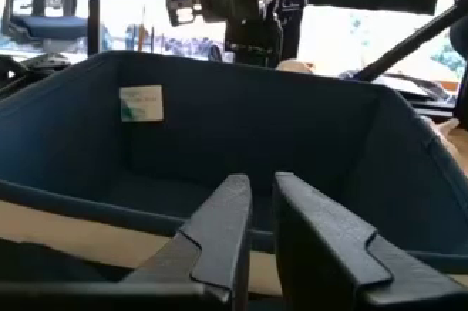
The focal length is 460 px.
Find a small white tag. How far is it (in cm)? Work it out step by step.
Position in the image: (140, 98)
Endpoints: (121, 103), (161, 103)
Size in the image = 161 - 121 = 40 px
True size ~ 4.2 cm
Distance = focal length * true size / size in the image = 460 * 4.2 / 40 = 48.3 cm
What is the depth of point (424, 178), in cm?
30.8
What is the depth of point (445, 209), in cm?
26.5
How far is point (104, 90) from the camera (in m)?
0.44
